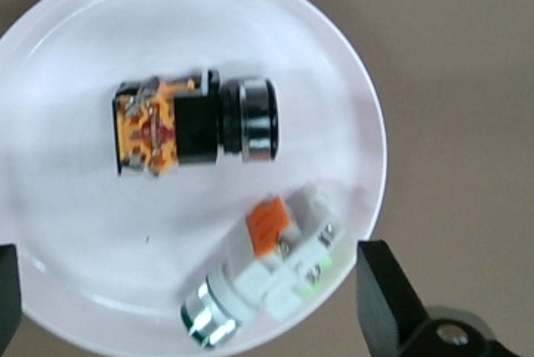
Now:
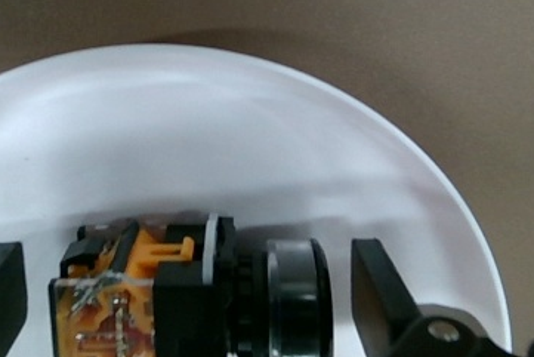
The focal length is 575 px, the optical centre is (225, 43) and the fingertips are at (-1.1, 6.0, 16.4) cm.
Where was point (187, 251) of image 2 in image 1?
[191, 86]
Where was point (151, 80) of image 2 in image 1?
out of view
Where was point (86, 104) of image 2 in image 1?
[126, 1]
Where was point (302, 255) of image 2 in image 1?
[260, 86]
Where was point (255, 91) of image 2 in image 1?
out of view
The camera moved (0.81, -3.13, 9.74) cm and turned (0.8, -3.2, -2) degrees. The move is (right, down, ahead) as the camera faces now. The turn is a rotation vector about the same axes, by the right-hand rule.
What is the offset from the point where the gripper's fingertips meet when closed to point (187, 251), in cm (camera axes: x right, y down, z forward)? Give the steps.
Match in image 1: (191, 86)
Lens distortion: small
Corrected for the turn = (191, 86) rotated by (-0.8, 3.2, 2) degrees = (222, 93)
Shift in y = 93 - 251 = -158 px
Pixels from centre = 93 - 43 = 50 px
Depth = (focal length · move down - pixels from centre · move ahead) / shift = (575 · (-3.13) - 50 · 9.74) / (-158) = (-1799.75 - 487) / (-158) = -2286.75 / (-158) = 14.5 cm
Right of the camera = (x - centre x) · depth / focal length = (187 - 225) · 14.5 / 575 = -1.0 cm
Down from the camera = (y - centre y) · depth / focal length = (251 - 43) · 14.5 / 575 = 5.2 cm
From the fingertips = (right, down, depth) - fingertips = (-1.0, 5.2, 14.5) - (-1.1, 6.0, 16.4) = (0.1, -0.8, -1.9) cm
Is that point where the fingertips would close? yes
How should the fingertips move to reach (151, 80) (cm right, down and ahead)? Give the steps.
Match in image 1: out of view, so can't triangulate
Estimated depth ≈ 14.6 cm
Right of the camera = (x - centre x) · depth / focal length = (151 - 225) · 14.6 / 575 = -1.9 cm
Down from the camera = (y - centre y) · depth / focal length = (80 - 43) · 14.6 / 575 = 0.9 cm
From the fingertips = (right, down, depth) - fingertips = (-1.9, 0.9, 14.6) - (-1.1, 6.0, 16.4) = (-0.8, -5.1, -1.8) cm
Is that point where the fingertips would close? no
